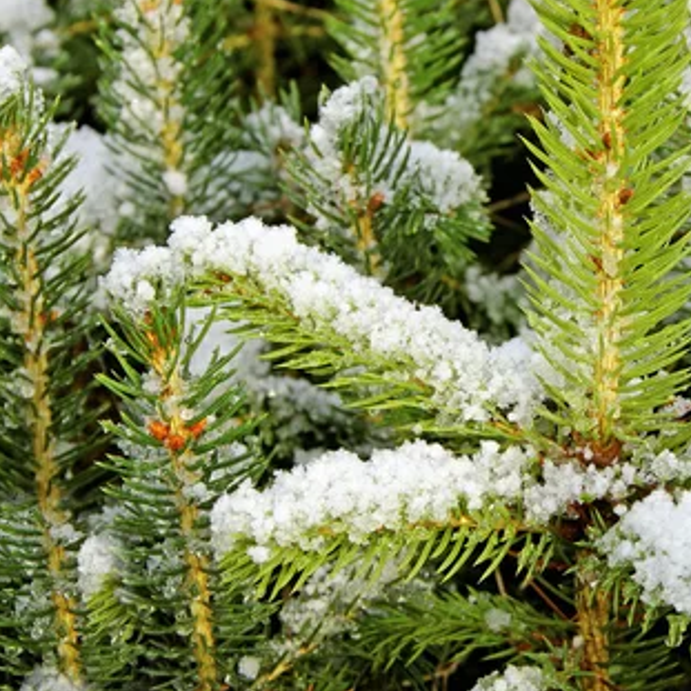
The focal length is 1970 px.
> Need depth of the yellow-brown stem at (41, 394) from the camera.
41.3 centimetres
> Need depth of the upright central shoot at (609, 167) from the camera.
36.8 centimetres
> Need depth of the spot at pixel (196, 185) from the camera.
46.2 centimetres
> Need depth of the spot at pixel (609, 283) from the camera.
37.5 centimetres
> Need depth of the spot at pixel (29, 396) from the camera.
41.3 centimetres
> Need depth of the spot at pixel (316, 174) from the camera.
42.5 centimetres
